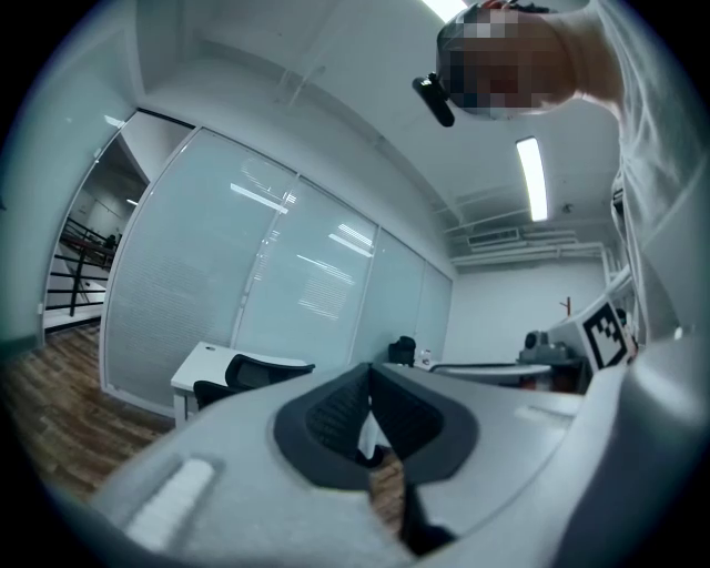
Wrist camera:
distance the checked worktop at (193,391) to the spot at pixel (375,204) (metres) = not in view
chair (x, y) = (250,376)
